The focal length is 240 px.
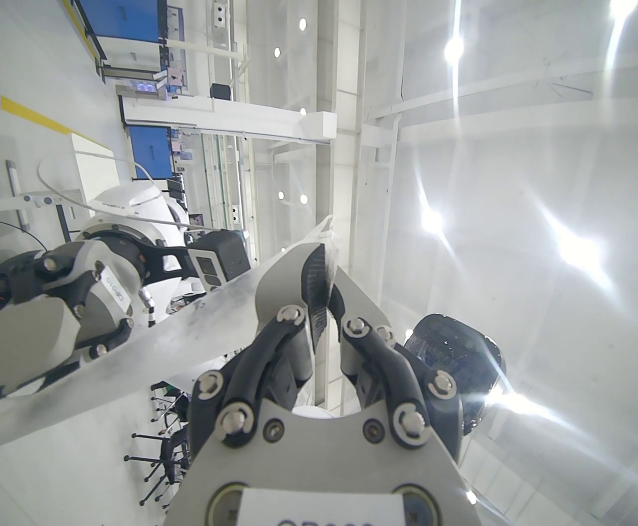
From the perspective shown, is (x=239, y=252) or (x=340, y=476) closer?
(x=340, y=476)

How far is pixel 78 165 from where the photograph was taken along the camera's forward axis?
103.4 centimetres

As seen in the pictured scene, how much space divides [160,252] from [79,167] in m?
1.352

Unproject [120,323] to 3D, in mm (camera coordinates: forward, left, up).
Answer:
(167, 151, -44)

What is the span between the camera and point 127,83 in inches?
158.34

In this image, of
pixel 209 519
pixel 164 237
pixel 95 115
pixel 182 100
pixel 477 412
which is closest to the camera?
pixel 209 519

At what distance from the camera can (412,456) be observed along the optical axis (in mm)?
54

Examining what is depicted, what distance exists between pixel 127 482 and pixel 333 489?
3.998 metres

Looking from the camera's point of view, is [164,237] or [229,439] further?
[164,237]

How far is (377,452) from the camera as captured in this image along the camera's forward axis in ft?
0.181

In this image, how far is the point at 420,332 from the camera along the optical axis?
44.0 centimetres

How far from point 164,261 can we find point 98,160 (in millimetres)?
1701

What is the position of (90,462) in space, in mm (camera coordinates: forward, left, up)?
(1840, 2050, -1736)

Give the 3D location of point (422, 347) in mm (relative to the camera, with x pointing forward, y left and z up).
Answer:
(418, -170, -151)

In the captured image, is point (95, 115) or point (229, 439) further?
point (95, 115)

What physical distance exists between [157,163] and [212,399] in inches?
261.83

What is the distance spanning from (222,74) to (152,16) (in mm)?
2757

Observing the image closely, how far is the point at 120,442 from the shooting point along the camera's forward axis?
251.1cm

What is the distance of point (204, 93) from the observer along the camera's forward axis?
5.100 metres

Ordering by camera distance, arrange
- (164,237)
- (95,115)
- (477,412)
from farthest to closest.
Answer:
(95,115) > (477,412) > (164,237)

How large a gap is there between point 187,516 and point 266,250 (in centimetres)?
696.6

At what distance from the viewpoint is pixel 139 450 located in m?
2.932

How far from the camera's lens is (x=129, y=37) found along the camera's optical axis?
118.86 inches
